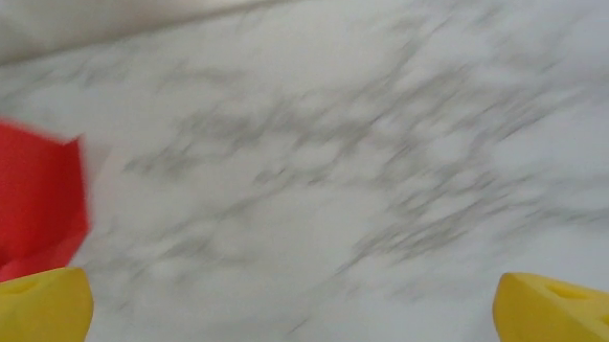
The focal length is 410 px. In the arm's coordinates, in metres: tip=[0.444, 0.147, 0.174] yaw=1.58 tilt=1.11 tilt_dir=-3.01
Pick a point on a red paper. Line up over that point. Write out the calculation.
Red paper: pixel (22, 225)
Where the gripper would land: below the image
Error right in the image ≈ -0.234 m
Error up in the image ≈ 0.098 m
Image right, in the arm's axes = (cos(yaw), sin(yaw)) = (cos(1.58), sin(1.58)) = (-0.009, 1.000)
Image up, in the arm's axes = (-sin(yaw), cos(yaw)) = (-1.000, -0.009)
Move = error right · image right + error up · image up = -0.234 · (-0.009, 1.000) + 0.098 · (-1.000, -0.009) = (-0.096, -0.235) m
Target = tip + move = (0.444, 0.147) + (-0.096, -0.235) = (0.348, -0.088) m
Length of the move = √((-0.096)² + (-0.235)²) = 0.254 m
Lined up to begin with (within 0.02 m)? 0.254 ≥ 0.02, so no
